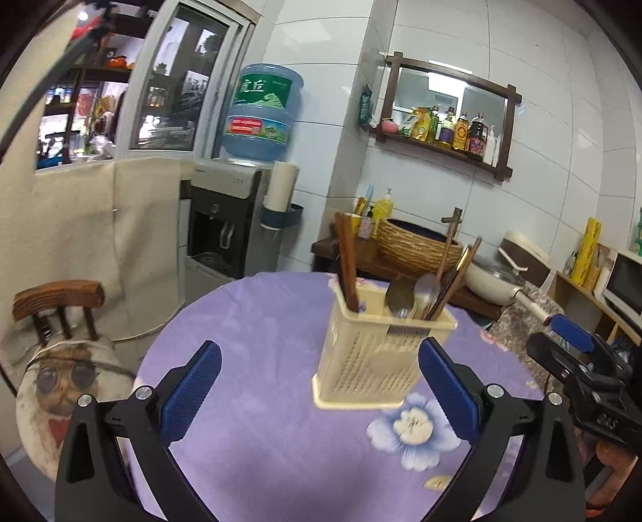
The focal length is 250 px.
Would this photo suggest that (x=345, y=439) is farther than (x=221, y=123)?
No

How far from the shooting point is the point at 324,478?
0.19 m

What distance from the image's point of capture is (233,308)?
1.435ft

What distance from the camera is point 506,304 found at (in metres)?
0.73

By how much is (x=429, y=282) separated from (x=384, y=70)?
1331 millimetres

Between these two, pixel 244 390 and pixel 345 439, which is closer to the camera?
pixel 345 439

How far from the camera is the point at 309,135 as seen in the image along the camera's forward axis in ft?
2.96

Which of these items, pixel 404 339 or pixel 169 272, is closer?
pixel 404 339

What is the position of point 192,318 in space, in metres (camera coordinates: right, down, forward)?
(-0.223, 0.083, 0.381)

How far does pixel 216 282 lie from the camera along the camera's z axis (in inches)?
35.94

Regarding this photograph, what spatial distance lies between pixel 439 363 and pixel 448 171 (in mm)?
1278

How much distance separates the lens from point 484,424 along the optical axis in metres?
0.05

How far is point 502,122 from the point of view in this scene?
2.783 ft

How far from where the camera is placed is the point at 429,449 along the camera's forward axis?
0.24 m

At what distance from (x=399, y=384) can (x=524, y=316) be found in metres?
0.78

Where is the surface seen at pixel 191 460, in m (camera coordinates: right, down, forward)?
(-0.134, 0.197, 0.172)

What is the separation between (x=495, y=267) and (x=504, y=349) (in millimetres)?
405

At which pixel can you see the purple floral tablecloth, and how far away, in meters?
(257, 321), 0.423 meters
